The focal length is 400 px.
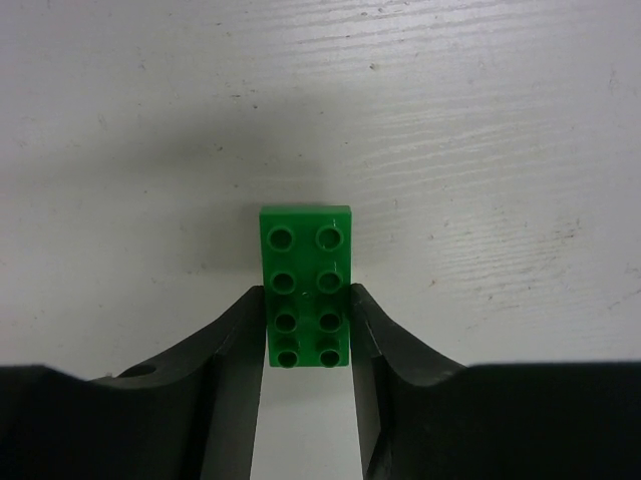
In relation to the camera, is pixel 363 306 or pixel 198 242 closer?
pixel 363 306

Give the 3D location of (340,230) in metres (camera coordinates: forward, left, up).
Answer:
(0.131, -0.007, 0.003)

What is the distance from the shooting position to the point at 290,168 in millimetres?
155

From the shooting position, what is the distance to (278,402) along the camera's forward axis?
0.647 feet

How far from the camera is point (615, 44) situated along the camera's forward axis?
0.140 m

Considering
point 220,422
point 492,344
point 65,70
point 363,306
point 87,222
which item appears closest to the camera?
point 220,422

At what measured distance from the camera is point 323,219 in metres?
0.132

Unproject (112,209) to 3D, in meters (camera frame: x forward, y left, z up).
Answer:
(0.160, 0.084, 0.012)

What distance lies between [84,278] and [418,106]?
0.156 metres

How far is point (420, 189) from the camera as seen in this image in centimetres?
15.9

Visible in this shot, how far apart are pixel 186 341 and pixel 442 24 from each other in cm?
13.2

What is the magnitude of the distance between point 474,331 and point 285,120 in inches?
4.99

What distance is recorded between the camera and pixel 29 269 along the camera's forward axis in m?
0.169

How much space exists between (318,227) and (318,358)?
5.0 cm

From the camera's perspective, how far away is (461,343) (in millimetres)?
186

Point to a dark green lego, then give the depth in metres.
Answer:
[306,240], 0.135 metres

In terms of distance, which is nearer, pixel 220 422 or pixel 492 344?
pixel 220 422

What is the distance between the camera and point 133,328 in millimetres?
181
